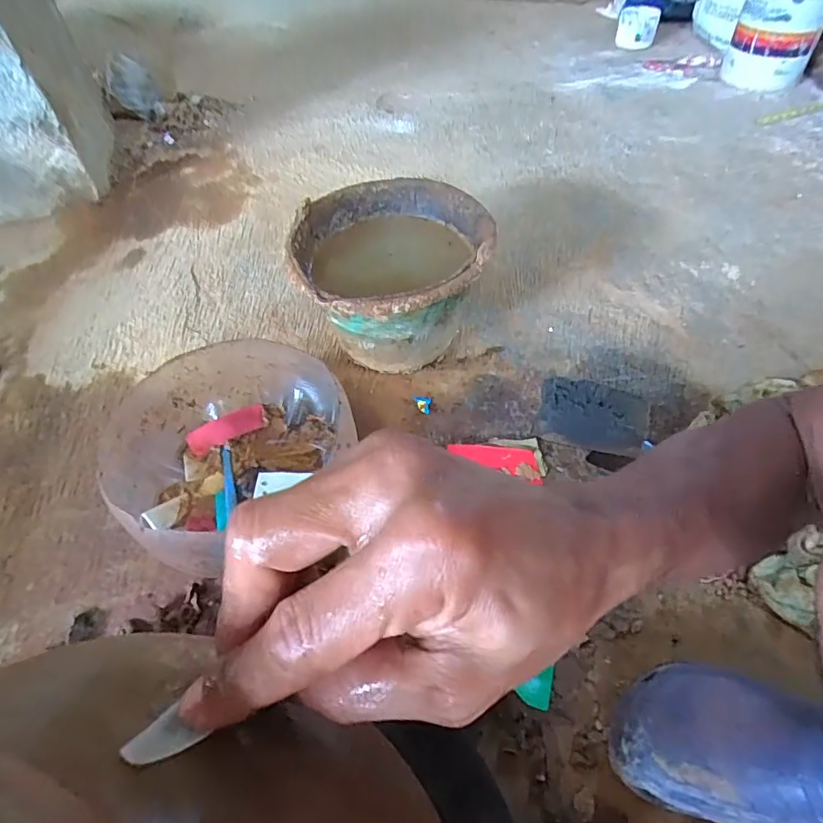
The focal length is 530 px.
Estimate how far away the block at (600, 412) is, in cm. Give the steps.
Opposite edges: (539, 407), (649, 425)
True size ≈ 13.1 cm
Size in pixels = √((649 - 539)² + (425 - 407)²) = 111 px
Distance from the camera = focal length · true size / size in pixels = 530 · 13.1 / 111 = 62.5 cm
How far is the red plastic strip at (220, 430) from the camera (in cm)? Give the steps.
Opposite edges: (186, 448), (264, 410)
True size ≈ 10.6 cm
Size in pixels = √((264 - 186)² + (448 - 410)²) = 87 px
Distance from the camera = focal length · true size / size in pixels = 530 · 10.6 / 87 = 64.6 cm
